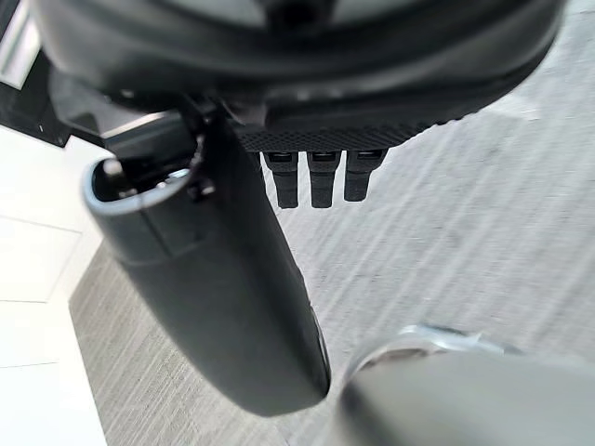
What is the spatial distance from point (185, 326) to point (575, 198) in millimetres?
727

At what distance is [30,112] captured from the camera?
0.774m

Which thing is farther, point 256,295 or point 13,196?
point 13,196

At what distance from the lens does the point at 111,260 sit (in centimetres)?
136.5

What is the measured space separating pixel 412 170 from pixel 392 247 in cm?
20.6

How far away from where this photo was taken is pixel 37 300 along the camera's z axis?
4.369 feet

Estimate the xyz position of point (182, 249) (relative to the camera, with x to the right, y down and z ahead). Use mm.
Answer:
(-22, 4, 52)

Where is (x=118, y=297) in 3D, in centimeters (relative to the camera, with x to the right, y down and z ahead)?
(-82.4, 31.6, 126.0)

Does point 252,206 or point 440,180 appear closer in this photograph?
point 252,206

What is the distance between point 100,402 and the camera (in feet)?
3.742

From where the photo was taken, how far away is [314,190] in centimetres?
16.9

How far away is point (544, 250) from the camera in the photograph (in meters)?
0.537

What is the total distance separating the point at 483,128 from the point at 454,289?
380 millimetres

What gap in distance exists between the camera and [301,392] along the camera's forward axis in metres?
0.082

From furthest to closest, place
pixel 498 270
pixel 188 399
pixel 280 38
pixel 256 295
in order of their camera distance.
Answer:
pixel 188 399 > pixel 498 270 > pixel 256 295 > pixel 280 38

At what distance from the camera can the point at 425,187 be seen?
68.9cm

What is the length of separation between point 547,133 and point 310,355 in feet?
2.468

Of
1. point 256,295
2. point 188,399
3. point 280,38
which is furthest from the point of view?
point 188,399

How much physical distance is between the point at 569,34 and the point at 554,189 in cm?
36.8

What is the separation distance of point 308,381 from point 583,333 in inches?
25.49

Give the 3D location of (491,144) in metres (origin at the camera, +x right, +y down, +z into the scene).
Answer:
(0.431, -0.189, 0.632)

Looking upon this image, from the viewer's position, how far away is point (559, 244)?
0.527 m

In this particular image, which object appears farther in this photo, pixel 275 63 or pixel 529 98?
pixel 529 98
